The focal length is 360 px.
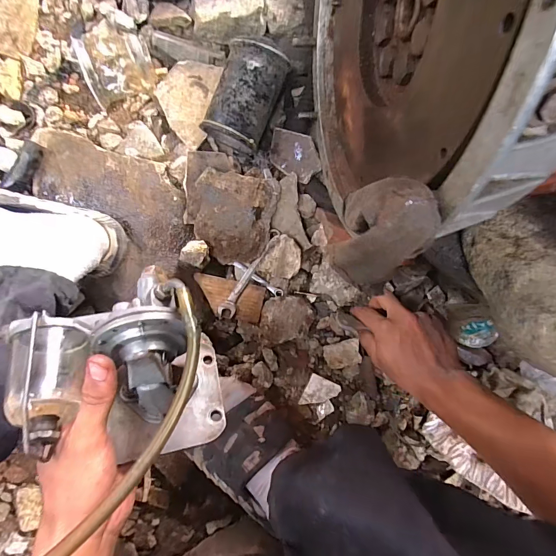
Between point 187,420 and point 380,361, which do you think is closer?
point 187,420

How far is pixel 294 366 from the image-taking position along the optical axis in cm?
51.4

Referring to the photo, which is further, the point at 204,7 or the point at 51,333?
the point at 204,7

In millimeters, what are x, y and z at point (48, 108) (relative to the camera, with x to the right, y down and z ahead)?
(-317, -235, 497)

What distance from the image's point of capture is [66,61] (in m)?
0.501

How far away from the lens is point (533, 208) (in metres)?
0.383

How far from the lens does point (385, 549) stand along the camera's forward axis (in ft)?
0.581

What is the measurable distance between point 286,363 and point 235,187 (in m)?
0.253

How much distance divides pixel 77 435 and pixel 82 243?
246 mm

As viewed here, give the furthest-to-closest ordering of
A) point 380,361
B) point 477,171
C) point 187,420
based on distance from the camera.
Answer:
point 380,361 → point 187,420 → point 477,171

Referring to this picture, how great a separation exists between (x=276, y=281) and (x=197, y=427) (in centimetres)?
25.2

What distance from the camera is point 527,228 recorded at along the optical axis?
0.381 meters

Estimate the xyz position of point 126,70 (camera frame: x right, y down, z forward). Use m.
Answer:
(-0.212, -0.290, 0.502)

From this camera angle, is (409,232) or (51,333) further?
(51,333)

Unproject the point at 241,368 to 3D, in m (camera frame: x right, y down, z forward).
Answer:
(-0.049, 0.124, 0.492)

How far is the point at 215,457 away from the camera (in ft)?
1.395

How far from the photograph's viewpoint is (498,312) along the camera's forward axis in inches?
14.99

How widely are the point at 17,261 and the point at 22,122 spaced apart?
23.9 cm

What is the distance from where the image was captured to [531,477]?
0.312 metres

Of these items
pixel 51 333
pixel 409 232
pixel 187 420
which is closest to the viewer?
pixel 409 232

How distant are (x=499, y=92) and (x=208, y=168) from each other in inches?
14.88

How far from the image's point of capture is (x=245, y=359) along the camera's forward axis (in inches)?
19.69

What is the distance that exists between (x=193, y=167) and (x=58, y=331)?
0.295 meters
